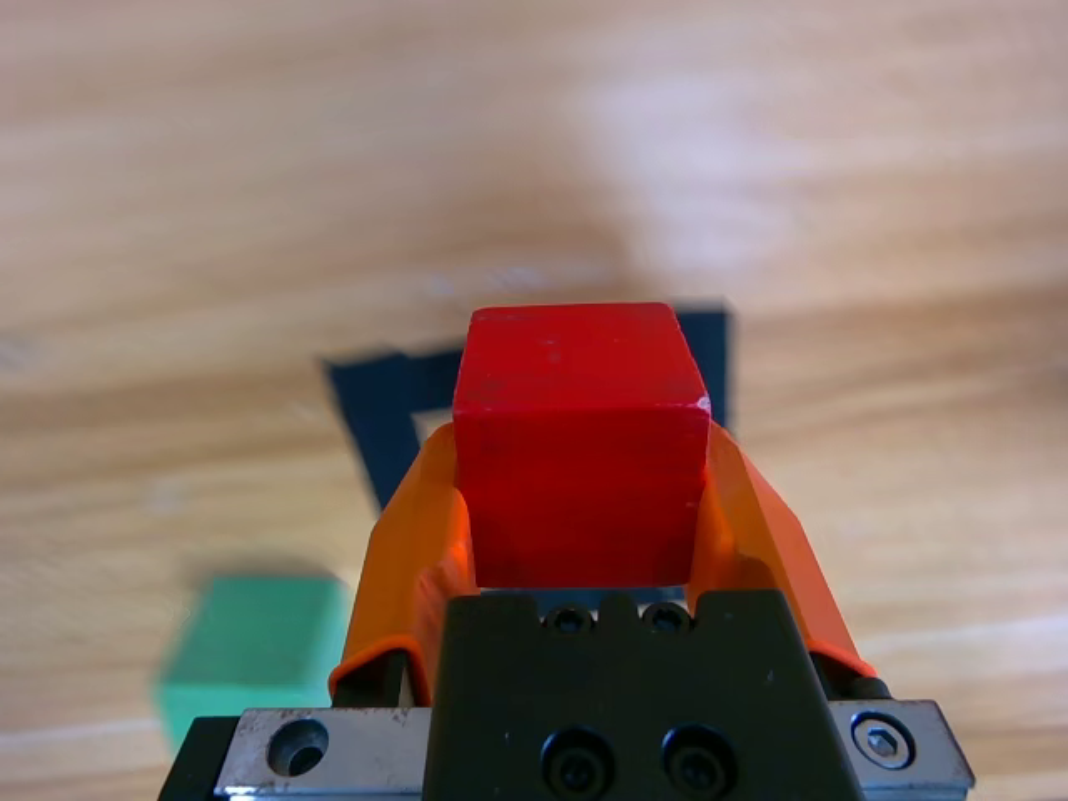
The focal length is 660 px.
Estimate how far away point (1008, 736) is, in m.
0.249
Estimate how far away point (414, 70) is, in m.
0.133
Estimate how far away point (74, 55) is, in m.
0.130
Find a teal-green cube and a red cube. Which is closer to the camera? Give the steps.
Teal-green cube: pixel (261, 643), depth ≈ 18.0 cm
Red cube: pixel (579, 408), depth ≈ 10.0 cm
Depths: 10.0 < 18.0
Answer: red cube
